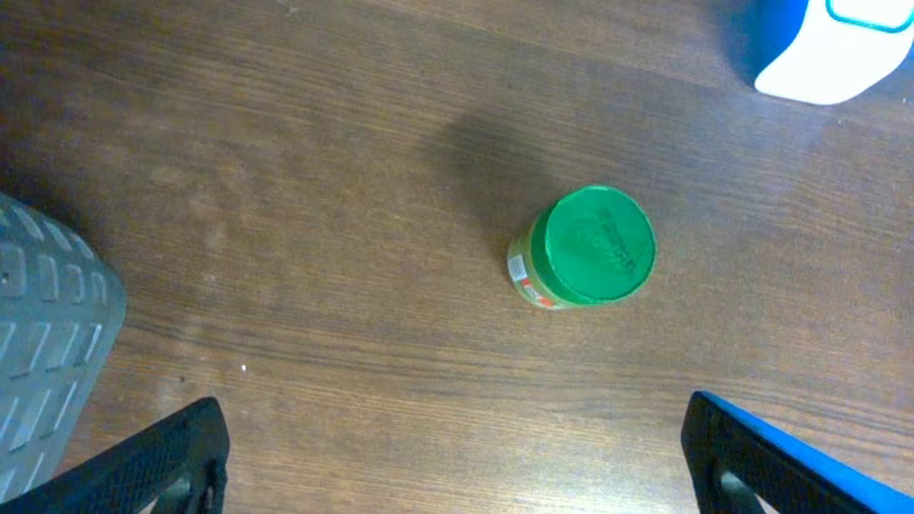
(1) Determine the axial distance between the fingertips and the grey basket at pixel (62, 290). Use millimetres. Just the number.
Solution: 110
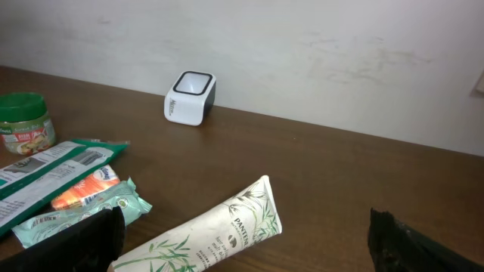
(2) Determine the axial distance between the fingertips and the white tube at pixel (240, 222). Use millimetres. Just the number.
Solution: 126
